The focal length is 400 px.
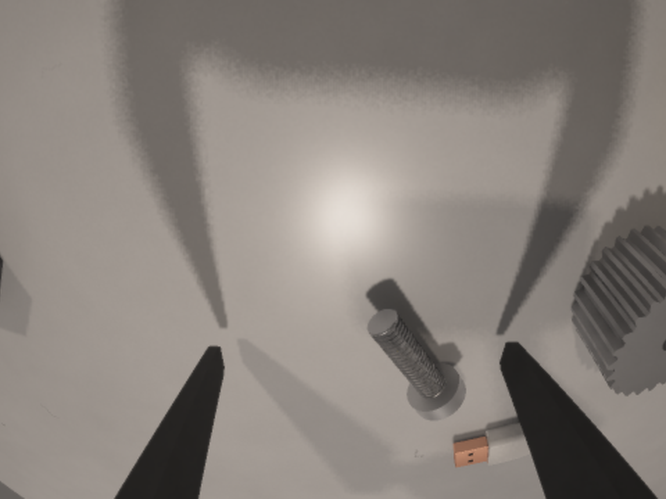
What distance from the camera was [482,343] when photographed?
10.0 cm

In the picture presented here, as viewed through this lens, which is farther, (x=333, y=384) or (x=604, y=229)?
(x=333, y=384)

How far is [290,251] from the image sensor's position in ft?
0.284

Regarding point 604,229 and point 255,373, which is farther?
point 255,373

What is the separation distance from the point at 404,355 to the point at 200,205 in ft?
0.183

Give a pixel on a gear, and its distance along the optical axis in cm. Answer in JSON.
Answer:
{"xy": [647, 309], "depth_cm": 6.7}

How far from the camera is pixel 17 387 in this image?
0.125 metres

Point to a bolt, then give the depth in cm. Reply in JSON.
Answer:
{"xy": [418, 368], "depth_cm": 9.0}

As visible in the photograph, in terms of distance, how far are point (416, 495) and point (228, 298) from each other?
0.423 ft

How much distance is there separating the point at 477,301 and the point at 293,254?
1.82 inches

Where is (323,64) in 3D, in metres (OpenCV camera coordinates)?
(-0.002, -0.033, 0.066)

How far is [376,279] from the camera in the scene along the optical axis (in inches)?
3.54

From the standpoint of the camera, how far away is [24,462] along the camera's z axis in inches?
6.76

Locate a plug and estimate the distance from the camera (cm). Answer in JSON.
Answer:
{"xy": [493, 447], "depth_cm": 11.6}

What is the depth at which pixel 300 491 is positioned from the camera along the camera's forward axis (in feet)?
0.487

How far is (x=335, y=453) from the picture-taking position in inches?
5.12

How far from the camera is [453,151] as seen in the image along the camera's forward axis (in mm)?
74

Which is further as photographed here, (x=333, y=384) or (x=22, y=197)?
(x=333, y=384)

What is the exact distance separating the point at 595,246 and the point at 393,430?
8.5 cm

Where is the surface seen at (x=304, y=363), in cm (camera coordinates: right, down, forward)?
(-0.8, 3.1, 10.5)
